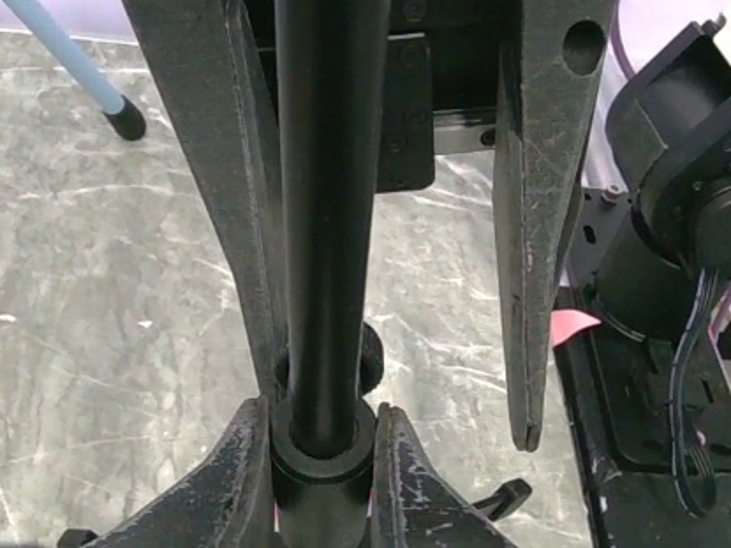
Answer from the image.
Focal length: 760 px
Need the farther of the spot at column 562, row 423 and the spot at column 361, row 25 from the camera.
The spot at column 562, row 423.
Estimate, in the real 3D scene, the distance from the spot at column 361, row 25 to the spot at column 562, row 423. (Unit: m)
0.329 meters.
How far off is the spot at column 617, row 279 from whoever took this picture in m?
0.390 meters.
